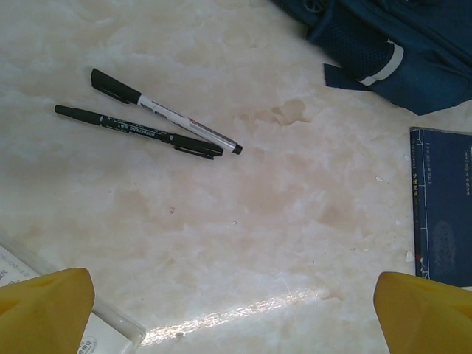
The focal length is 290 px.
The sideways direction that takes the gripper toward the white-barrelled pen seen at (167, 116) is left.
Side of the gripper the black pen seen at (141, 132) is on (as seen in the image): left
